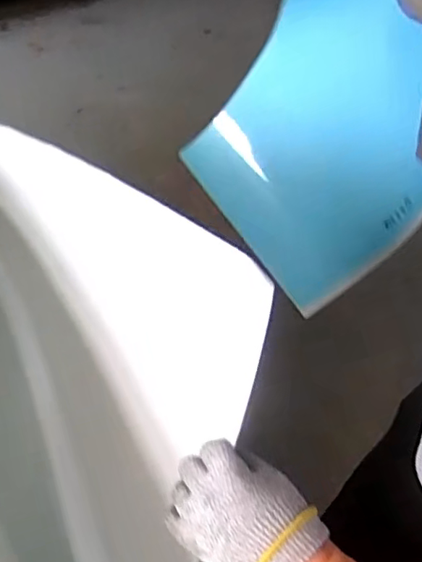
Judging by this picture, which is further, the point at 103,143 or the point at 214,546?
the point at 103,143

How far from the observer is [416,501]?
82.7 cm

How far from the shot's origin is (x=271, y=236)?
3.224 ft

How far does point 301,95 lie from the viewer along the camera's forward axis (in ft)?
3.07

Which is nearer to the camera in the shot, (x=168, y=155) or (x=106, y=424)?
(x=106, y=424)

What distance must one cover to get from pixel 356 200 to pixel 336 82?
0.18 meters

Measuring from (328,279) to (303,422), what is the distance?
0.806 feet

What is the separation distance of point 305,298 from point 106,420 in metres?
0.39

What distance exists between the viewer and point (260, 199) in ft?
3.25

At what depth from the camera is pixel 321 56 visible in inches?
35.36

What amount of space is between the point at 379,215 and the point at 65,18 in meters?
1.87

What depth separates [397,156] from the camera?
0.88 metres

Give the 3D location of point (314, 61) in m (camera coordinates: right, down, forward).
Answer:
(0.151, -0.325, 0.906)

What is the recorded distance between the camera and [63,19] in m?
2.28

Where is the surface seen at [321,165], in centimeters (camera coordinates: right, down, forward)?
(17.4, -18.2, 95.8)

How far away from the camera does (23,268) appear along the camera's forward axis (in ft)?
2.83

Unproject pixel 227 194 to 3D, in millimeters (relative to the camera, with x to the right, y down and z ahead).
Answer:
(25, -146, 1001)

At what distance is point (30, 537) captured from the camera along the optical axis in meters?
0.77

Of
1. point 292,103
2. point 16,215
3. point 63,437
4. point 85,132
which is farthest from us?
point 85,132

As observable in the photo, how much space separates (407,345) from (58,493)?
2.013 ft

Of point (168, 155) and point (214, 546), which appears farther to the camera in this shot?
point (168, 155)

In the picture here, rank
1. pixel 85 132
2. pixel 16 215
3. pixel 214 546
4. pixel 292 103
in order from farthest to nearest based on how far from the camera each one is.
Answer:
pixel 85 132 → pixel 292 103 → pixel 16 215 → pixel 214 546

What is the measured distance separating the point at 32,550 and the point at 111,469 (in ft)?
0.55
